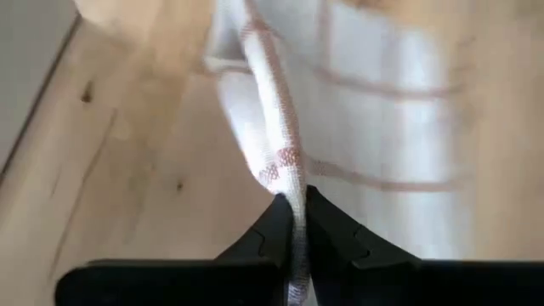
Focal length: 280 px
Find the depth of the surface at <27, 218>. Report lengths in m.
It's about 0.197 m away.
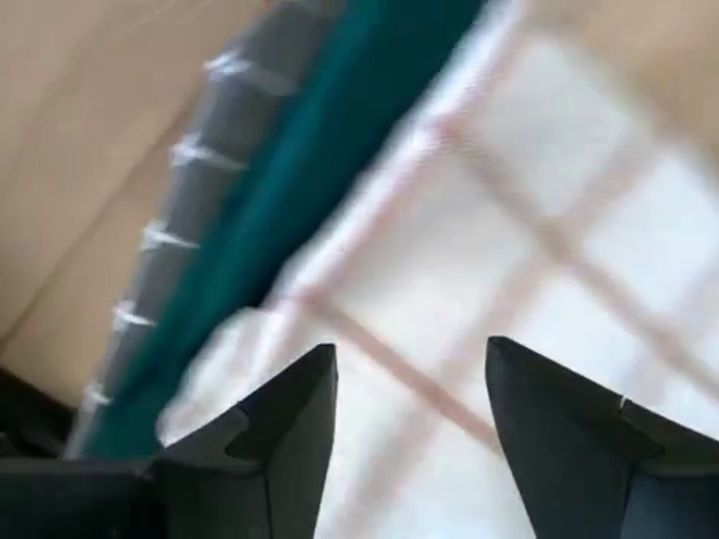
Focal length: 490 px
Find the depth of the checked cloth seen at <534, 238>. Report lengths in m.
It's about 0.250 m away.
